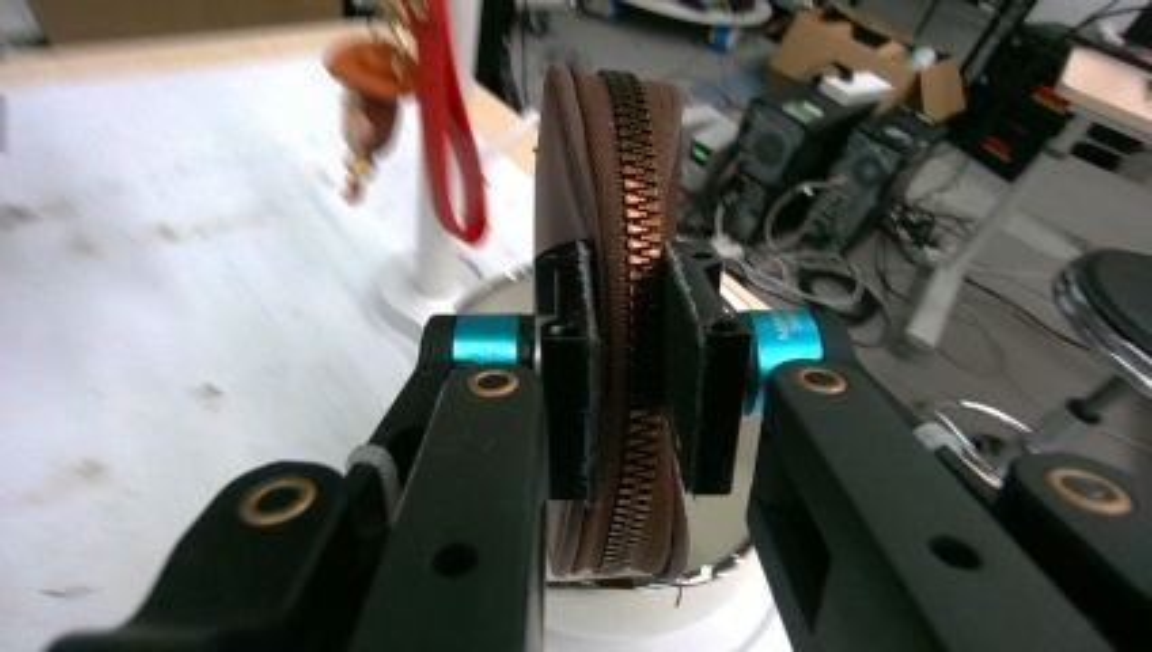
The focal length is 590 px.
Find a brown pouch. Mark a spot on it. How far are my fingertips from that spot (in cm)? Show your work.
Where the fingertips would meet: at (621, 359), depth ~ 11.2 cm
Brown pouch: at (609, 115), depth ~ 11.0 cm
Ahead = object depth - fingertip depth = 11.0 - 11.2 = -0.2 cm
Right of the fingertips ~ -0.2 cm
Down from the fingertips ~ -4.6 cm
Straight-line distance = sqrt(ahead**2 + right**2 + down**2) = sqrt((-0.2)**2 + (-0.2)**2 + (-4.6)**2) = 4.6 cm
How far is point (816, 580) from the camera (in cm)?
6.9
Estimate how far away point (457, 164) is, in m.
0.239
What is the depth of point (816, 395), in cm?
7.2
